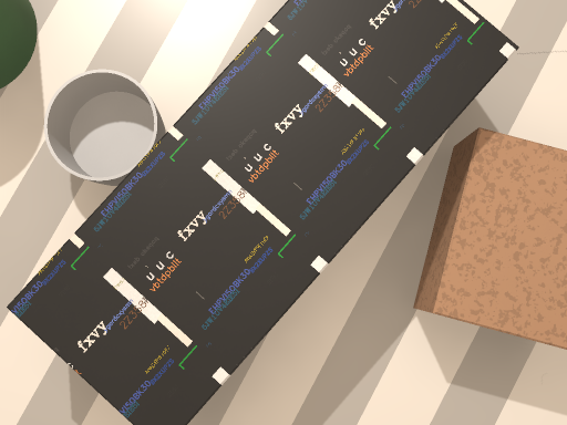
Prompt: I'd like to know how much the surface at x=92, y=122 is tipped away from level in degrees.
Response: 0°

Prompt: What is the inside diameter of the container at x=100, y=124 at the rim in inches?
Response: 2 inches

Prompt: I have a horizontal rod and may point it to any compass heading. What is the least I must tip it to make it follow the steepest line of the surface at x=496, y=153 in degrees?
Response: 0°

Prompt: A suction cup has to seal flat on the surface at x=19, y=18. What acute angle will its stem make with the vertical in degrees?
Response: 89°

